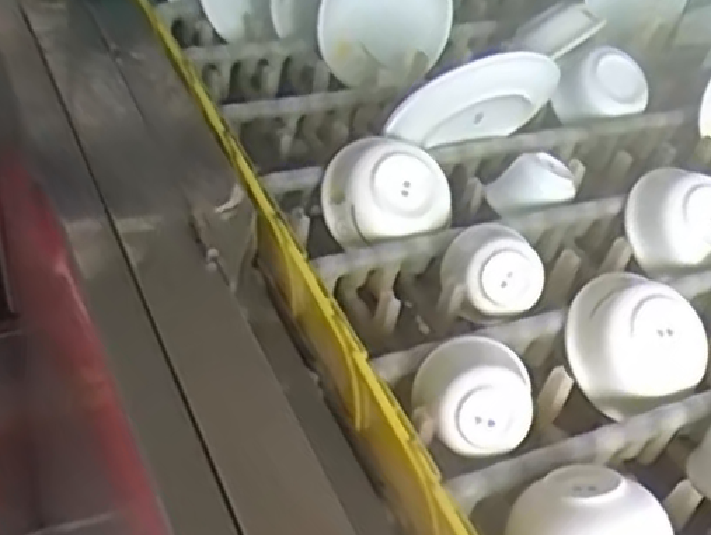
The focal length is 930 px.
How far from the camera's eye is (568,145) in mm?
886

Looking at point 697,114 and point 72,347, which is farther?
point 72,347

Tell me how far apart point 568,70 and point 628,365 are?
0.393 meters

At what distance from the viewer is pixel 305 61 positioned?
3.227 ft

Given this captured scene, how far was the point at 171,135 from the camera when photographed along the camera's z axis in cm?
73.0

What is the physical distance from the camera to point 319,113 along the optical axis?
0.879 metres

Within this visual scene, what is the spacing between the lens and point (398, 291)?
779 mm

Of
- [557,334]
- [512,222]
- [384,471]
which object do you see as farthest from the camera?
[512,222]

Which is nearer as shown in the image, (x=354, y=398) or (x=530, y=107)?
(x=354, y=398)

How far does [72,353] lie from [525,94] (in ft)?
2.054

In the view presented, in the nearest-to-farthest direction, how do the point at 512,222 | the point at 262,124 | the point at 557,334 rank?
the point at 557,334, the point at 512,222, the point at 262,124

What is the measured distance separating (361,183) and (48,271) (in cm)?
45.0

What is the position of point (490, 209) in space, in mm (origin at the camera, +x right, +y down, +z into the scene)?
(115, -49, 791)

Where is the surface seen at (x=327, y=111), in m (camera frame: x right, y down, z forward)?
(-0.027, -0.148, 0.883)

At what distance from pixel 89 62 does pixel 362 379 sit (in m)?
0.396

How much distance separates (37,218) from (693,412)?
2.172 feet

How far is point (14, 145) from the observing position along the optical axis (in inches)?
35.32

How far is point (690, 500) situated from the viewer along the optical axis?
58.6 centimetres

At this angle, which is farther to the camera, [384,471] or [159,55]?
[159,55]

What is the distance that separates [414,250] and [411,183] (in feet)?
0.189

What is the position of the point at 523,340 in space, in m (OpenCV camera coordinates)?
(0.123, 0.053, 0.677)

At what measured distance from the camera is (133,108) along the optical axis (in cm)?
70.9

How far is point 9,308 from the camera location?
1105mm
